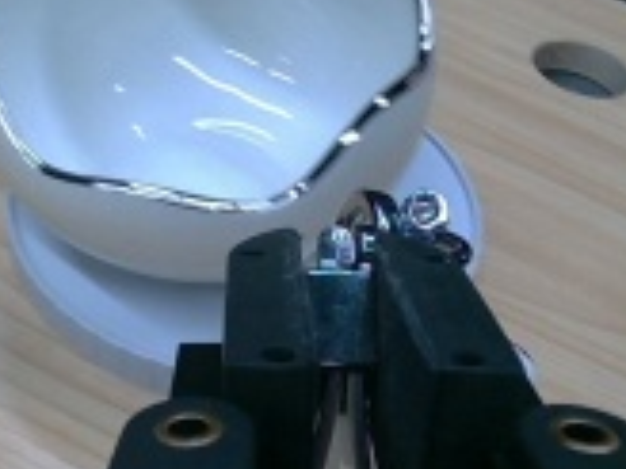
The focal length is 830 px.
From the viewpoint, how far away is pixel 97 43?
0.287 m

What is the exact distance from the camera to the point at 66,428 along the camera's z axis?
234 millimetres

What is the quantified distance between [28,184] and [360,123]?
0.290ft

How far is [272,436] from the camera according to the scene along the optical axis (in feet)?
0.256

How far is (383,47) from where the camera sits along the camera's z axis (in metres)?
0.262

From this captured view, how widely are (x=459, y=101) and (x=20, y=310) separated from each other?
0.217 m

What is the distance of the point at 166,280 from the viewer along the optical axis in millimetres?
263

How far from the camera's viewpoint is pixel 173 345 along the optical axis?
0.244m

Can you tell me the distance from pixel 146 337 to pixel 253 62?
4.10 inches

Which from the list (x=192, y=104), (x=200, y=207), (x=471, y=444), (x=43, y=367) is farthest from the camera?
(x=192, y=104)

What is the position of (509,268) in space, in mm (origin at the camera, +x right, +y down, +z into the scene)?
(71, 13, 308)

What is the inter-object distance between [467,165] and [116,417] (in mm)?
183

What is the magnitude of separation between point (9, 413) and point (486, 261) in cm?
17.4

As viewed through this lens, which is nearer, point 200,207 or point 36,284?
point 200,207

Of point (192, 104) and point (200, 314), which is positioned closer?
point (200, 314)

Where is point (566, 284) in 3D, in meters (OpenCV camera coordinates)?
(0.092, 0.018, 0.308)

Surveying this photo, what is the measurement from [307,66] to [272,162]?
0.035 metres

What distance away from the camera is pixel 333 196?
0.719 feet

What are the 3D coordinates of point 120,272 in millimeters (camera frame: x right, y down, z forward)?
(-62, 12, 263)

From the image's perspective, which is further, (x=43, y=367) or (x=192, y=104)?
(x=192, y=104)

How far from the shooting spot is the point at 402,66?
24.7 centimetres

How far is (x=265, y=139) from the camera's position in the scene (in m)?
0.291

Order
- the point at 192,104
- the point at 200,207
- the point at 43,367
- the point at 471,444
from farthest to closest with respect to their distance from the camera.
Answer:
the point at 192,104, the point at 43,367, the point at 200,207, the point at 471,444
